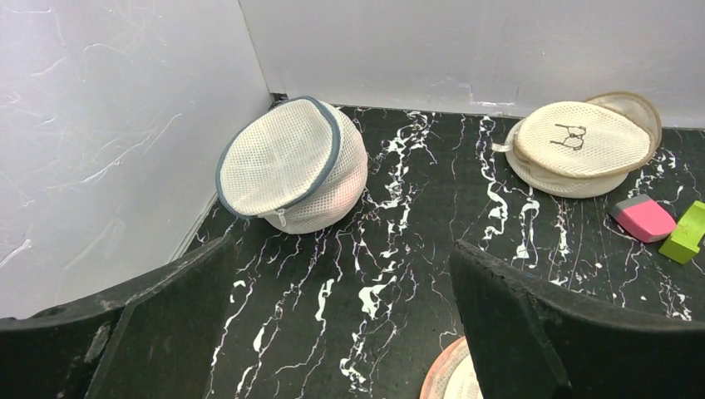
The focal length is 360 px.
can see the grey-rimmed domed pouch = yes
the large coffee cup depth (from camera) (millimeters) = not in the image
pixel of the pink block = (644, 218)
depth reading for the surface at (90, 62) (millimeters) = 363
